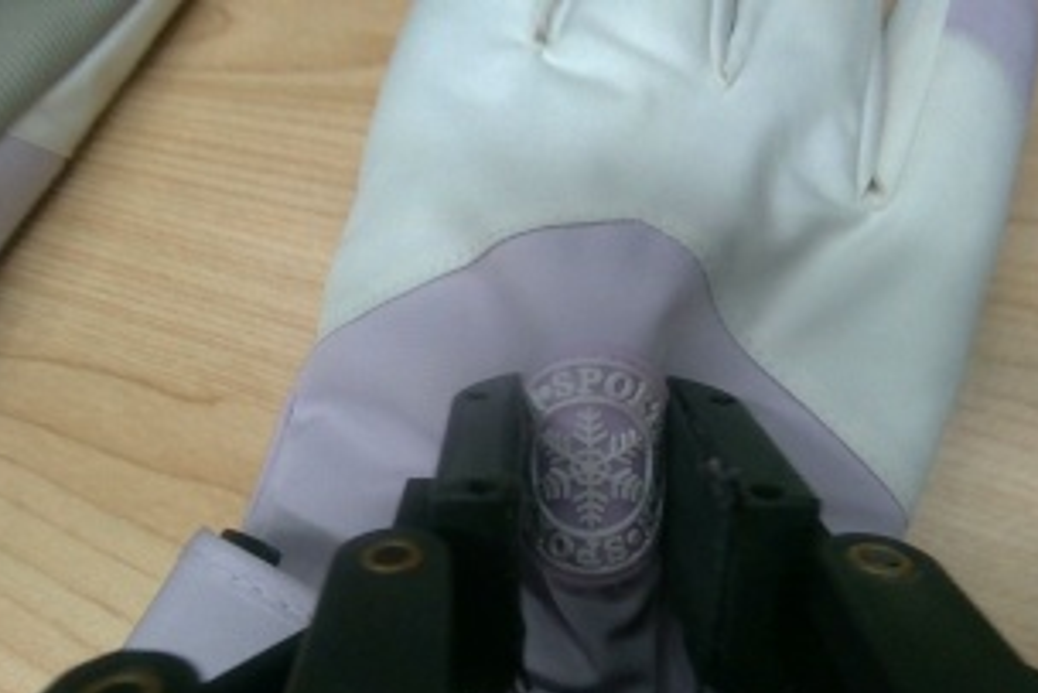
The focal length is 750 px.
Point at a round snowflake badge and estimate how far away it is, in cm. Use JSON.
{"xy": [595, 397], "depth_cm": 9.7}
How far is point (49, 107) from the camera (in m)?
0.164
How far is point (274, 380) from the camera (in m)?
0.149
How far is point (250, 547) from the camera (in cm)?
11.5
